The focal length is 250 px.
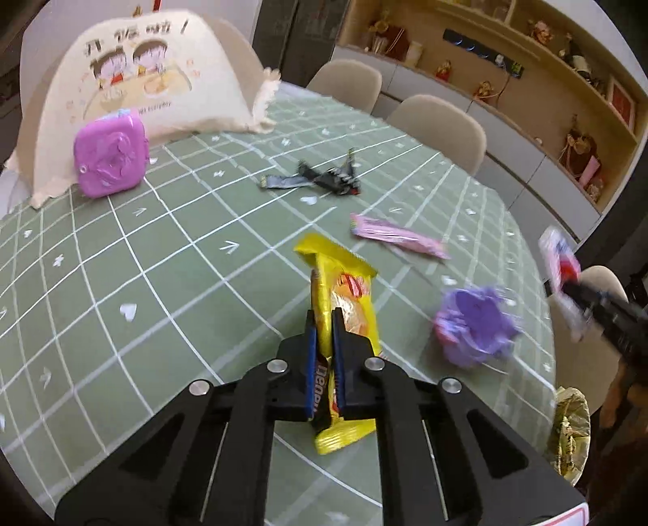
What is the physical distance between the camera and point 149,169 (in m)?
0.241

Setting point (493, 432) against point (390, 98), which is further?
point (390, 98)

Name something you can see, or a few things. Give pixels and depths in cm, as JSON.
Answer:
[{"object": "yellow wrapper", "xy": [344, 291], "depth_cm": 13.6}]

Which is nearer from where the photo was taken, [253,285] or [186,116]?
[253,285]

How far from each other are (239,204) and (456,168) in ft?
1.673

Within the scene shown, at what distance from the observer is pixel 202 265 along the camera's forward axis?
0.184m

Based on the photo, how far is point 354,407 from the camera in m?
0.064

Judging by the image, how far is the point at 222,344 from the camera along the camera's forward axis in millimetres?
150

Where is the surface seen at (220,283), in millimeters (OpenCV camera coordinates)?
(-77, 20, 179)

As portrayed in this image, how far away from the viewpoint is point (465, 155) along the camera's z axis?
2.414 feet

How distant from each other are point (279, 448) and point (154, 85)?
427mm

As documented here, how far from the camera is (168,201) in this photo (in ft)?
0.710

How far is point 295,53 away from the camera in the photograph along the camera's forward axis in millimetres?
1230

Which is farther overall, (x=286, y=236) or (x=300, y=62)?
(x=300, y=62)

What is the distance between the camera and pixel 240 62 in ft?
1.511

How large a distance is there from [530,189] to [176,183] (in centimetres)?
127.4

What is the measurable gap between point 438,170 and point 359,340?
0.467m

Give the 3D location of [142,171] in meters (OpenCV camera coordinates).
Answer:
(-0.190, -0.092, 0.201)
